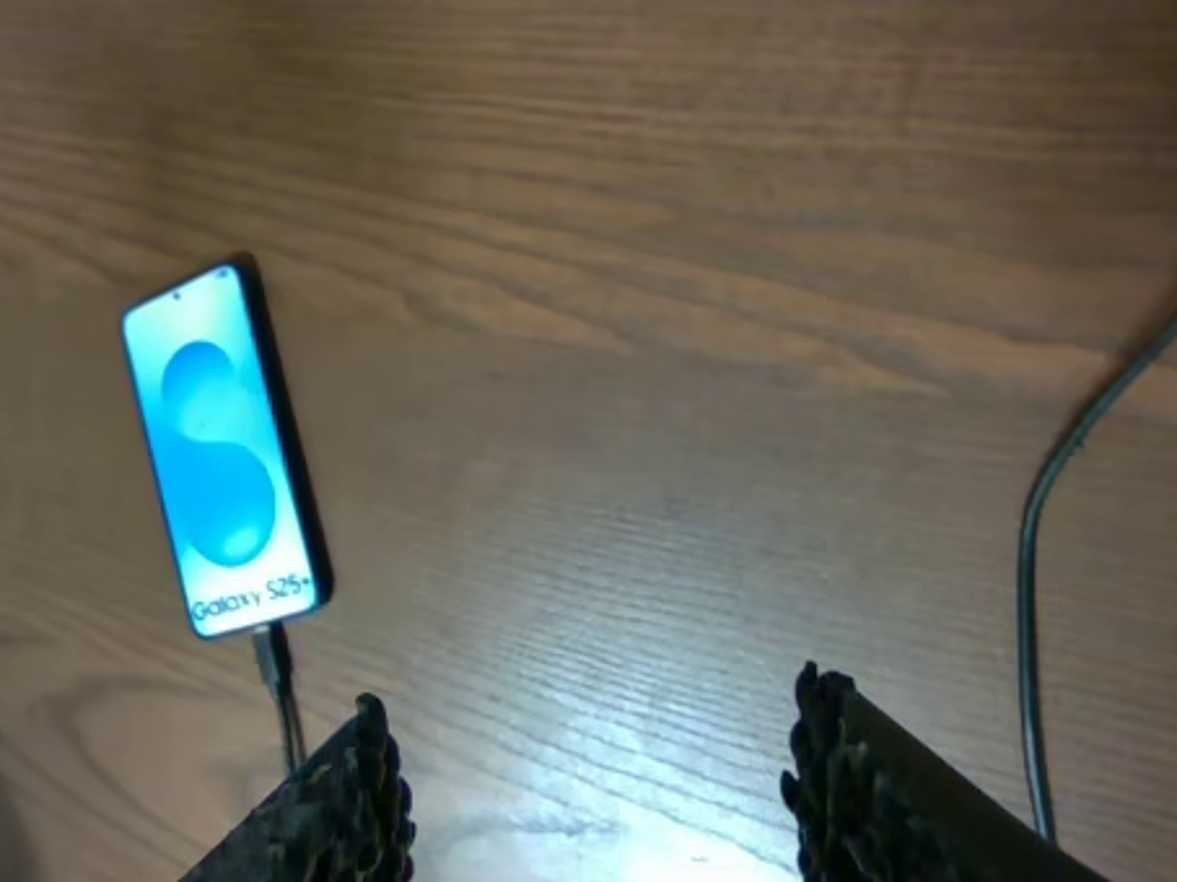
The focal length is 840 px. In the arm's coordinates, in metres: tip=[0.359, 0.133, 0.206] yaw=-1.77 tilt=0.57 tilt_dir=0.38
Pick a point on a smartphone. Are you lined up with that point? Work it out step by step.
Smartphone: at (224, 442)
Going straight down, the gripper lands at: (777, 585)
Error right in the picture: about -0.237 m
Error up in the picture: about 0.054 m
Picture right, in the arm's axes = (cos(yaw), sin(yaw)) = (cos(-1.77), sin(-1.77)) = (-0.198, -0.980)
Picture up, in the arm's axes = (-sin(yaw), cos(yaw)) = (0.980, -0.198)
Move = error right * picture right + error up * picture up = -0.237 * (-0.198, -0.980) + 0.054 * (0.980, -0.198) = (0.100, 0.222) m
New position = tip + move = (0.359, 0.133) + (0.100, 0.222) = (0.459, 0.355) m
Length of the move = sqrt(0.100^2 + 0.222^2) = 0.243 m
Lined up (within 0.02 m)? 0.243 >= 0.02, so no
